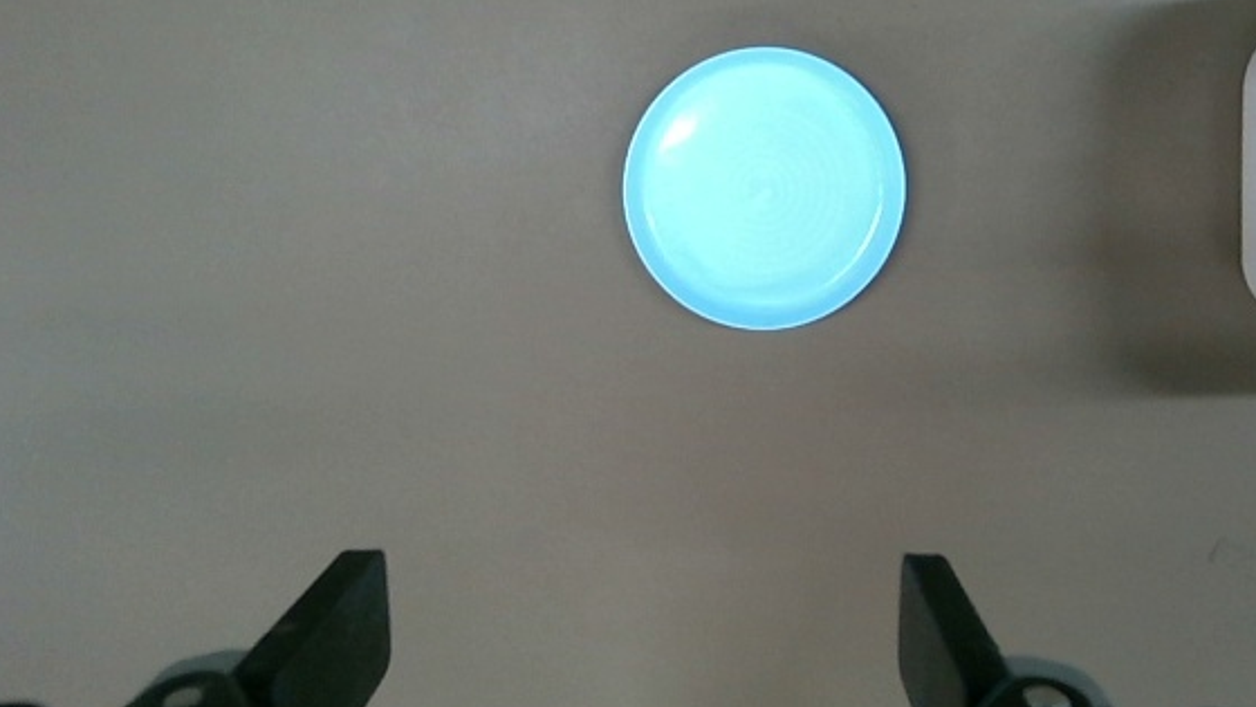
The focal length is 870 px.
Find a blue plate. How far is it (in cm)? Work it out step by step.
Pixel: (763, 191)
Opposite edges: (665, 288), (863, 90)
Apparent size = √((863 - 665)² + (288 - 90)²) = 280 px
Actual size ≈ 18.6 cm
Distance = focal length × actual size / apparent size = 870 × 18.6 / 280 = 57.8 cm
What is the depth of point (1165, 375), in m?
0.580
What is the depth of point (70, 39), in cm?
63.1
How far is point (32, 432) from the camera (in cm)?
67.6
